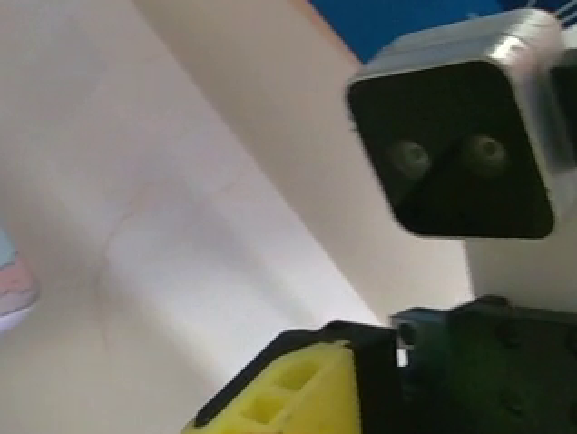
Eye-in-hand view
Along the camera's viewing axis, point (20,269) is thirty-one centimetres out.
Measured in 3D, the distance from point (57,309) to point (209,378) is eleven centimetres.
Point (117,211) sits fifty-one centimetres from the camera.
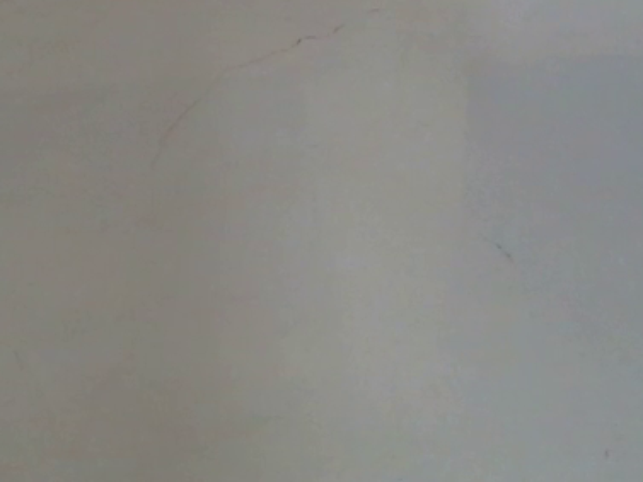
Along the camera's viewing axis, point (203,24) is thirty-two centimetres out.
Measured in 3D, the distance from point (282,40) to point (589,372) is twenty centimetres.
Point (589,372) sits eighteen centimetres from the camera.
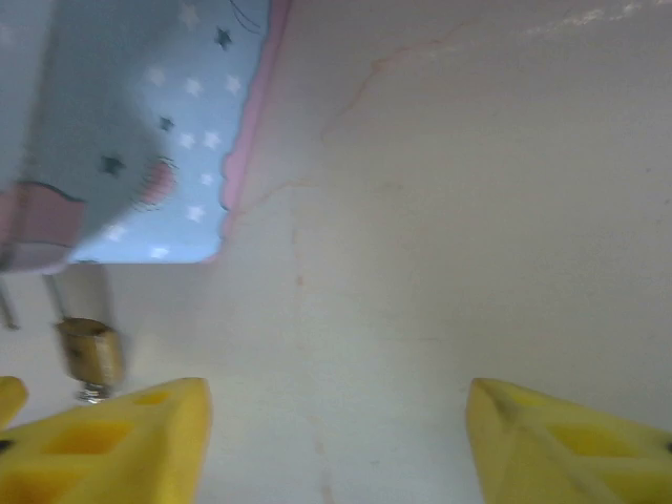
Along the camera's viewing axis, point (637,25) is ten centimetres out.
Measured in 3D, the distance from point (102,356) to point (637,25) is twenty-two centimetres.
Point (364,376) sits thirteen centimetres from the camera.
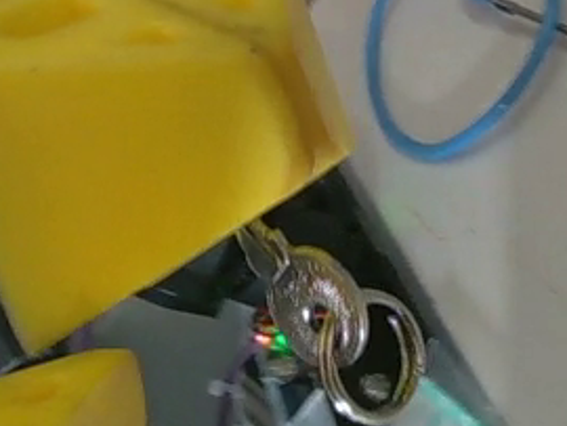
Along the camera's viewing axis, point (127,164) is eight centimetres out.
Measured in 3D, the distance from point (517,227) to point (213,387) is twenty-six centimetres.
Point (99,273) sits nine centimetres from the camera.
